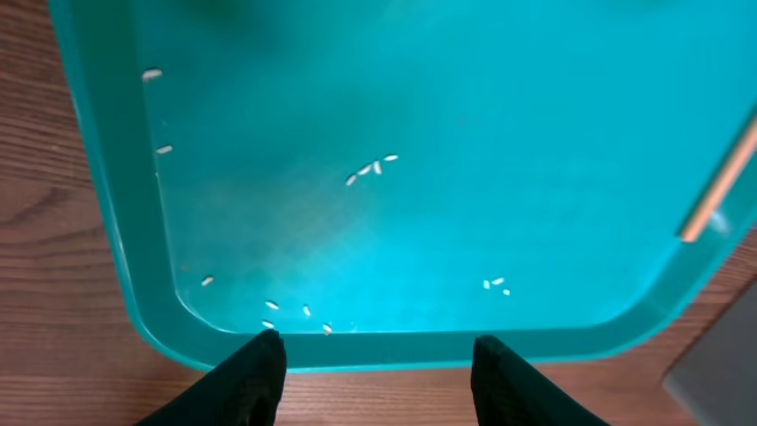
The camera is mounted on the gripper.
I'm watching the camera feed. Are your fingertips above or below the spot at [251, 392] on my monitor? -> above
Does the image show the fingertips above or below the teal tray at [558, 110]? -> below
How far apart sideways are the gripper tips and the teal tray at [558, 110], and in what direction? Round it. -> right: 0.08 meters
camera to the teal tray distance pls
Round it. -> 0.16 meters
